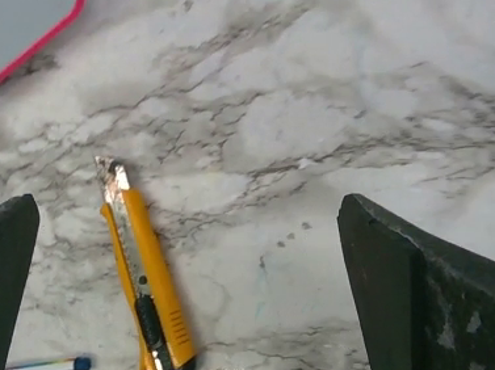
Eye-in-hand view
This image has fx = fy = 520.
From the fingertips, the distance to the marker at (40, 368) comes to 10 inches.
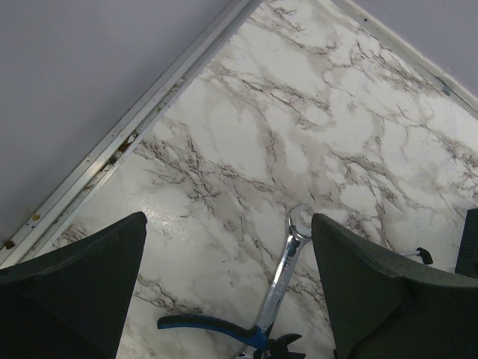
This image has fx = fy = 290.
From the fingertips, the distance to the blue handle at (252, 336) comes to 8 inches.
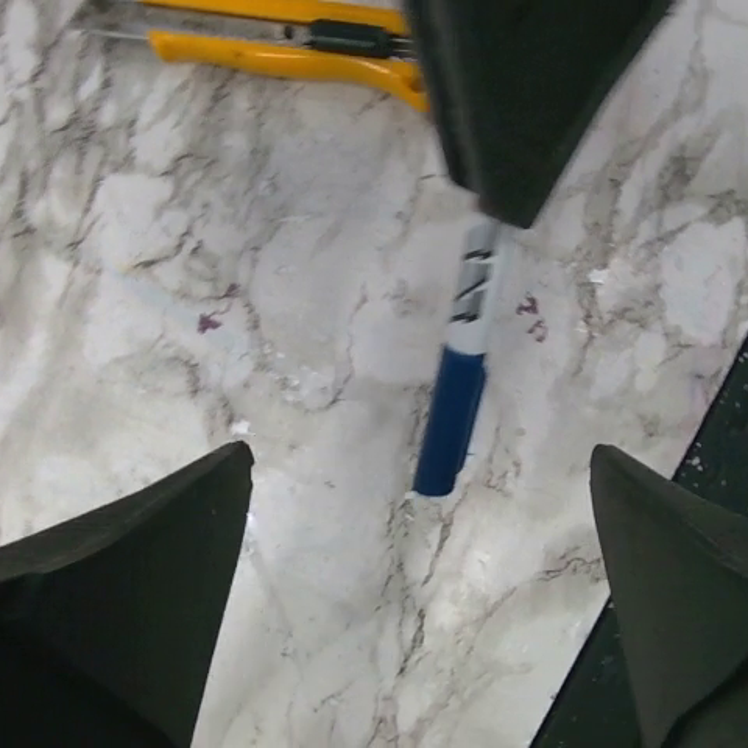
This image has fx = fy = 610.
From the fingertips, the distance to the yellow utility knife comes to 7 inches.
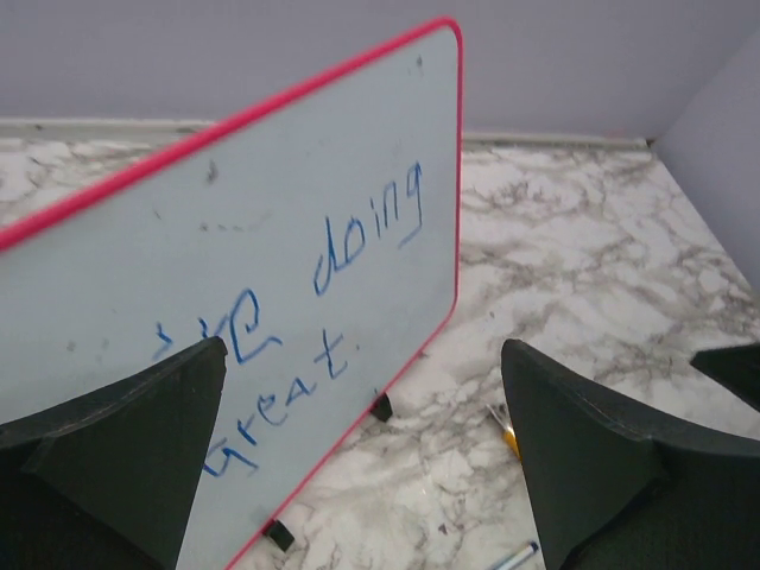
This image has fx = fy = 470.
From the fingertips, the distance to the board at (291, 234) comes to 5 inches.
